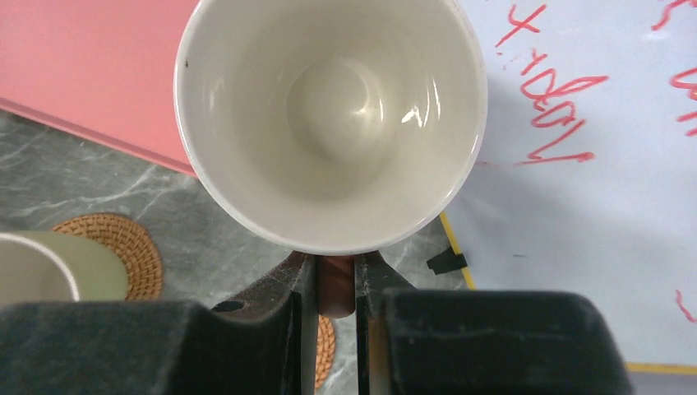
Prompt: Would you say the surface at <279, 343> sits under 89 millimeters away from the camera? Answer yes or no.
Response: Yes

Prompt: For this image, determine the depth of the surface at <152, 19>. No need to be exact. Use a full sentence.
Response: Seen from the camera, the surface at <152, 19> lies at a depth of 305 millimeters.

Prompt: Camera-to-surface at <426, 56> range? No need to be exact. Use a full sentence.
Response: The camera is separated from the surface at <426, 56> by 110 millimeters.

Prompt: Determine the additional camera distance of the surface at <57, 68> over the surface at <288, 18>. No need to be exact. Use a full sentence.
Response: How much farther the surface at <57, 68> is than the surface at <288, 18> from the camera: 174 millimeters.

